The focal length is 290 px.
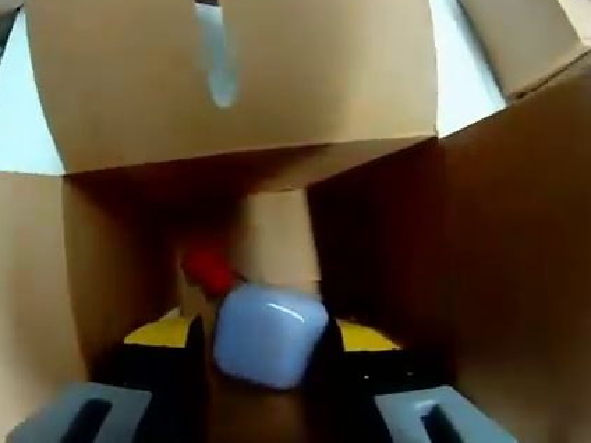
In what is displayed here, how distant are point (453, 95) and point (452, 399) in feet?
0.535

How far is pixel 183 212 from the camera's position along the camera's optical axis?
130 mm

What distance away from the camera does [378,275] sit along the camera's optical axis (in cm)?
11.4

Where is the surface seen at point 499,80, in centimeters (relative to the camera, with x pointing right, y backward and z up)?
(14.7, -15.2, 9.1)

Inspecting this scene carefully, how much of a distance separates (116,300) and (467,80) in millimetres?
220

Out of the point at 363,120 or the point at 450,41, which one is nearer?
the point at 363,120

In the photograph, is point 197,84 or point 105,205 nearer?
point 197,84

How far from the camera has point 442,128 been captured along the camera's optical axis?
0.150 m

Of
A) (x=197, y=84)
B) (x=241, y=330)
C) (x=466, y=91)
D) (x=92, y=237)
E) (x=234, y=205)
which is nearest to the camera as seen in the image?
(x=197, y=84)

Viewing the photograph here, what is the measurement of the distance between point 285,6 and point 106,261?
3.45 inches

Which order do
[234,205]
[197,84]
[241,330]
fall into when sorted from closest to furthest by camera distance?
[197,84] → [241,330] → [234,205]

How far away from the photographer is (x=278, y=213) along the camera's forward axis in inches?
5.11

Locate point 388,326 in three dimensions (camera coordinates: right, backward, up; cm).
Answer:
(3.6, -10.5, -4.1)

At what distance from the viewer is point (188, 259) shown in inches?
4.75

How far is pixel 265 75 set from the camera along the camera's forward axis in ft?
0.168

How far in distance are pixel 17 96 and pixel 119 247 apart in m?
0.189

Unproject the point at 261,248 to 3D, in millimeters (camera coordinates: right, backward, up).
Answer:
(-15, -129, -12)

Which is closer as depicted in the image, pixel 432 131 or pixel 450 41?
pixel 432 131

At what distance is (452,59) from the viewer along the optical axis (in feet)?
0.499

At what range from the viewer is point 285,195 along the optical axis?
130 mm

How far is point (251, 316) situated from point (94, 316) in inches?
2.17

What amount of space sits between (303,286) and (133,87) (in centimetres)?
10.7

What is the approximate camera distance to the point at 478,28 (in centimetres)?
15.0
